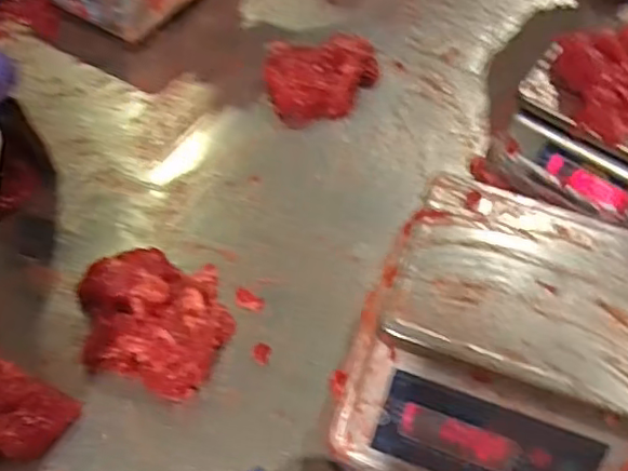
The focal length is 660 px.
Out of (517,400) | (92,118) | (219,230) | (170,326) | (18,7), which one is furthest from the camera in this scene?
(18,7)

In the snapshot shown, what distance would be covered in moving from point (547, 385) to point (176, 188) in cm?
45.4

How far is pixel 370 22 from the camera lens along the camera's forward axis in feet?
2.998

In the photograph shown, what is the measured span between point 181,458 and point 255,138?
15.17 inches

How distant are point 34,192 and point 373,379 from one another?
412 mm

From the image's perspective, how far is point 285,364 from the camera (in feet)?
2.033

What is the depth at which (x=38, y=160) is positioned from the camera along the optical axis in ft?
2.298

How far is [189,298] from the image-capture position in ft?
2.040

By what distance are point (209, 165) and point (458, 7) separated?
0.449 meters

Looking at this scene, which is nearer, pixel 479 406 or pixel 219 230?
pixel 479 406

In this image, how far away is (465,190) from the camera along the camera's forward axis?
56.0 cm

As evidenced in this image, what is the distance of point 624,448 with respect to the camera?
46.5cm

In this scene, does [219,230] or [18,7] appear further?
[18,7]

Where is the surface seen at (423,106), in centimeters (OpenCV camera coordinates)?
(13.9, -16.4, 83.3)

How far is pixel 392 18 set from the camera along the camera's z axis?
3.021 feet

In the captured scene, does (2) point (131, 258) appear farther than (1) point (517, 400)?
Yes

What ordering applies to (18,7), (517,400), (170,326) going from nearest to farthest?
(517,400)
(170,326)
(18,7)

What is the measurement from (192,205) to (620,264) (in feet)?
1.425

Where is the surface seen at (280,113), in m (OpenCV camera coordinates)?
(-0.041, -0.148, 0.806)

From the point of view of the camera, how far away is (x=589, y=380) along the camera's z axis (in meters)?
0.461

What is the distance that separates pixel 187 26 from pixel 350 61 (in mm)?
265

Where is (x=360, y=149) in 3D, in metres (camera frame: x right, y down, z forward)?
(0.056, -0.103, 0.788)

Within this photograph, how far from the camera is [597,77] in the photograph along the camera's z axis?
0.653m
